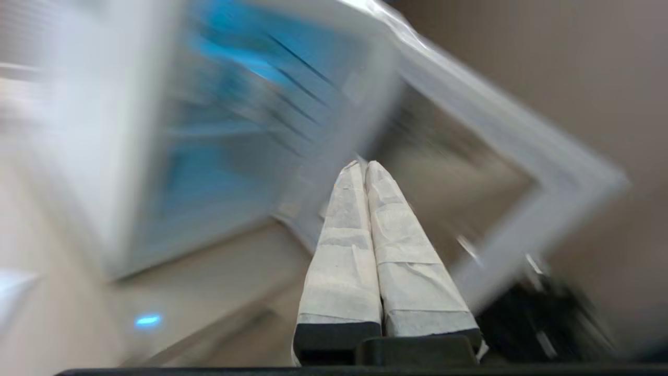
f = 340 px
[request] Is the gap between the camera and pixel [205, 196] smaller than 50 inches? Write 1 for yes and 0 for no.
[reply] 1
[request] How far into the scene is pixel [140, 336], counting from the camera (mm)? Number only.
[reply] 465
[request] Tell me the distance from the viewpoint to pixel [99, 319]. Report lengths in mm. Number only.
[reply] 457
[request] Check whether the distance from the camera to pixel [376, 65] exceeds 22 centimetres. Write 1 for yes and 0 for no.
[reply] 1
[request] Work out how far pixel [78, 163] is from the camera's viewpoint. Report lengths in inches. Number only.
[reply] 18.6
